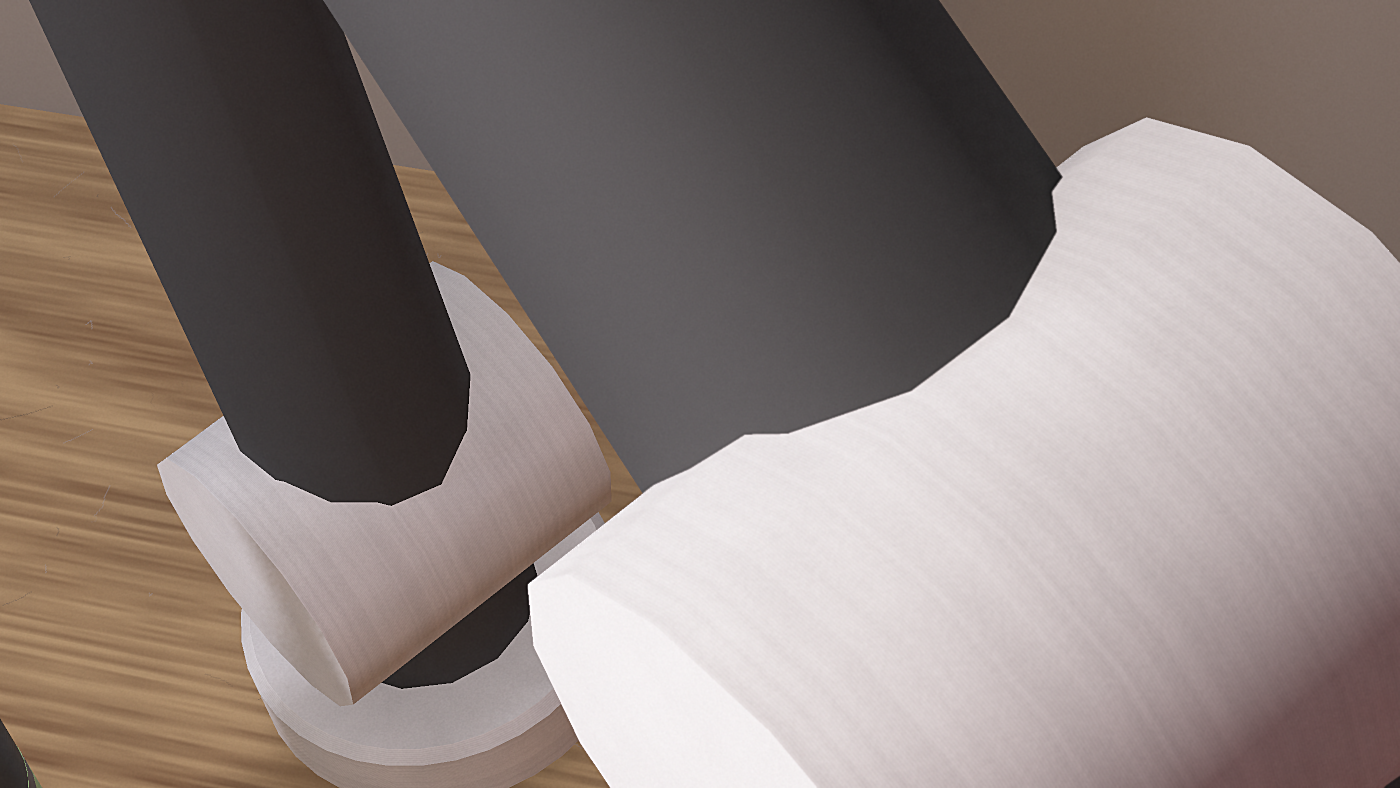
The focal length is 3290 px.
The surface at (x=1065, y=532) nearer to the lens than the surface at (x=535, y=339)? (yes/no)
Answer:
Yes
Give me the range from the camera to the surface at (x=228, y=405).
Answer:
99.0 cm
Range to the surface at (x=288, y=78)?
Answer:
88.3 cm
